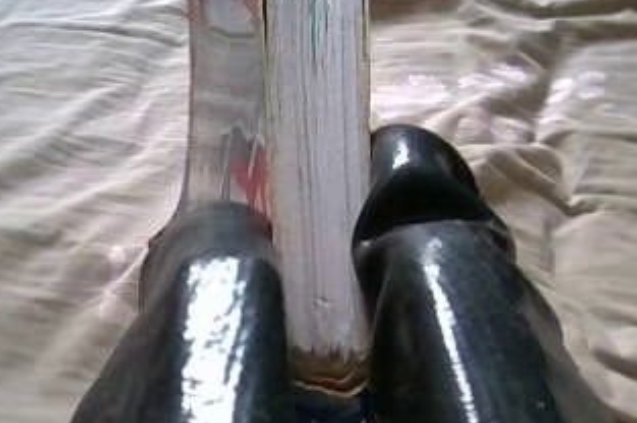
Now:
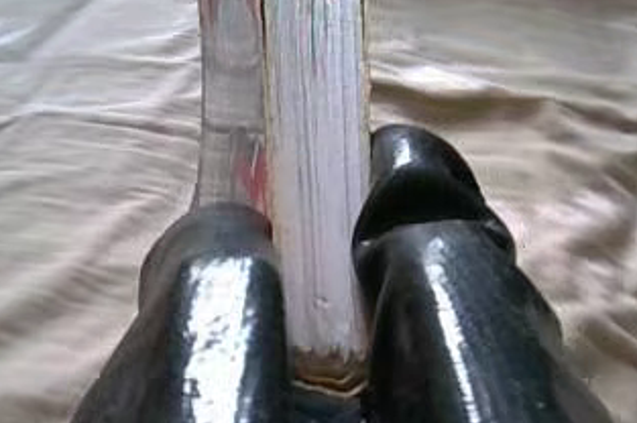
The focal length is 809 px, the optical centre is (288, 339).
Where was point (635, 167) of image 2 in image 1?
[546, 44]
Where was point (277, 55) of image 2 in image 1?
moved
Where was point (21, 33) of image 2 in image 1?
out of view
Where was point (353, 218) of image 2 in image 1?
moved
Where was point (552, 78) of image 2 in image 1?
out of view
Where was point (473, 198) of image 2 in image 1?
on the gripper
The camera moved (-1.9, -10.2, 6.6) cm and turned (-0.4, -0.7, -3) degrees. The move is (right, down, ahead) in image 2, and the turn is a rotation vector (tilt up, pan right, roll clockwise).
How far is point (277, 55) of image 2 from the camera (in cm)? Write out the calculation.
Match in image 1: it moved, so can't triangulate
Estimated depth: about 8.5 cm
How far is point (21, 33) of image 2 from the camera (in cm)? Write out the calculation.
Match in image 1: out of view, so can't triangulate
Estimated depth: about 61.0 cm
